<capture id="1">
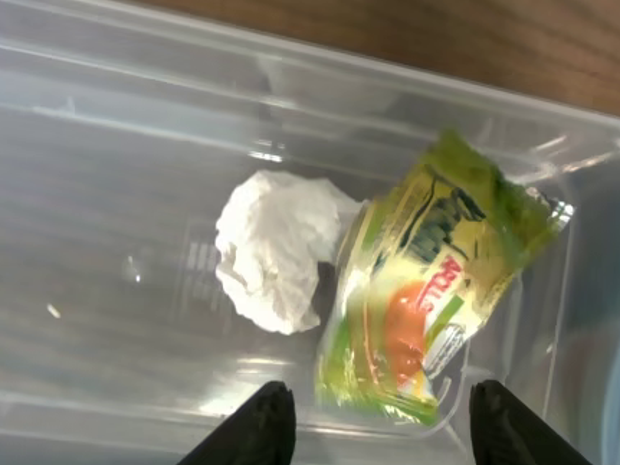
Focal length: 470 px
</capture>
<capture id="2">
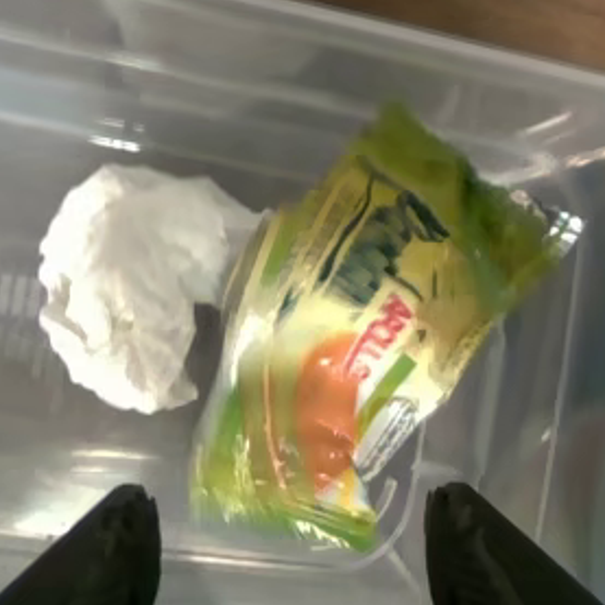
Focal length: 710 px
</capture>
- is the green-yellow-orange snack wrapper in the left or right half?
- right
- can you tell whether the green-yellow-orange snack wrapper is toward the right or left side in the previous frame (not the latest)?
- right
